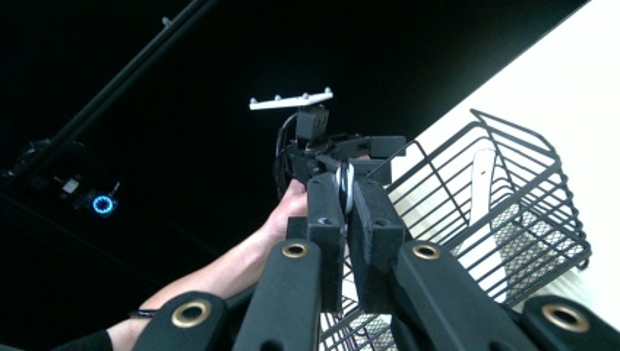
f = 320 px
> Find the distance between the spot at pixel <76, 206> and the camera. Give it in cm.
103.9 centimetres
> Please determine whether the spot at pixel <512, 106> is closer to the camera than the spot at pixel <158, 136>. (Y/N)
Y
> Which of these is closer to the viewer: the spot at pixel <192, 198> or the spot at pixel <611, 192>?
The spot at pixel <611, 192>
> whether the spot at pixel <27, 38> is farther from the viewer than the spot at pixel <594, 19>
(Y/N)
Y
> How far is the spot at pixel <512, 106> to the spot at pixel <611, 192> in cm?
17.4 centimetres
